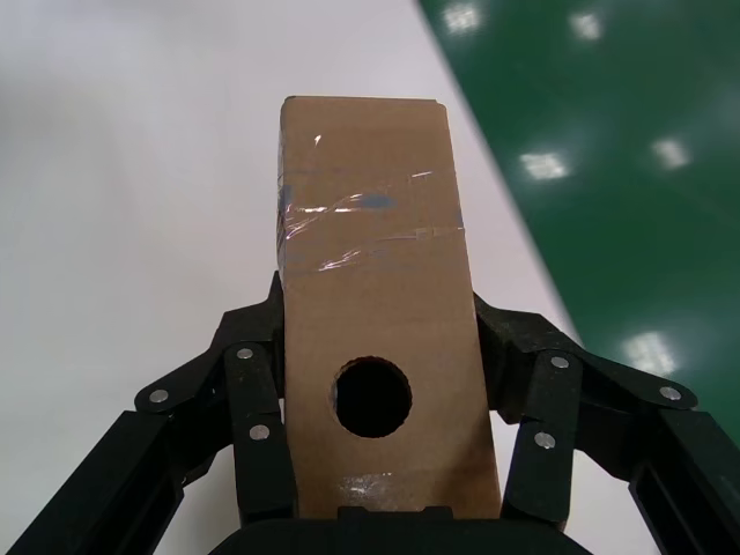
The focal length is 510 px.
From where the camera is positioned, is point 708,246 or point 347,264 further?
point 708,246

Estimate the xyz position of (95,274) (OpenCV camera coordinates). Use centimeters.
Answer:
(-22.7, -0.2, 40.0)

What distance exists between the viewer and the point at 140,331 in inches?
15.42

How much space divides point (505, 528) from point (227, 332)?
0.265 feet

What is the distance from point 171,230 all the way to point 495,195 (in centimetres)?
32.6

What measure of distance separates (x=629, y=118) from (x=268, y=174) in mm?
450

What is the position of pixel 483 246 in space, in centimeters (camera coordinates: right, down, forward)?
(11.2, -3.0, 51.0)

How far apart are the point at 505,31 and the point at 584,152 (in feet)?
0.62

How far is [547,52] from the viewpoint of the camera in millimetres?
648

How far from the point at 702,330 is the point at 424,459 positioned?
0.53 metres

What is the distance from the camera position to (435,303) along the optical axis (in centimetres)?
13.3

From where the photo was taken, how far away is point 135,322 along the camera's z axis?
0.39m

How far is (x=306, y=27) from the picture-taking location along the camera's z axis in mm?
569

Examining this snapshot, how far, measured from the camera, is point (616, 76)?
66.1 cm

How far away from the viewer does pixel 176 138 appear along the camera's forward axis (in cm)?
47.0

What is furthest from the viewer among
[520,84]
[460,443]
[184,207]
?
[520,84]

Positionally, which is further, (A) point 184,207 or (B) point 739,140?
(B) point 739,140

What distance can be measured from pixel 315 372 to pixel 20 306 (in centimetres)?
36.4

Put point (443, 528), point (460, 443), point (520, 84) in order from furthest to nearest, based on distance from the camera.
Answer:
point (520, 84), point (460, 443), point (443, 528)

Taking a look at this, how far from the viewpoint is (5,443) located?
1.108 feet

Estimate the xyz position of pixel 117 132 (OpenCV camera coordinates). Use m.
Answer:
(-0.237, -0.136, 0.458)

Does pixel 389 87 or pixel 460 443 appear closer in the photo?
pixel 460 443

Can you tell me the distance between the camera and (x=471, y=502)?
0.12m
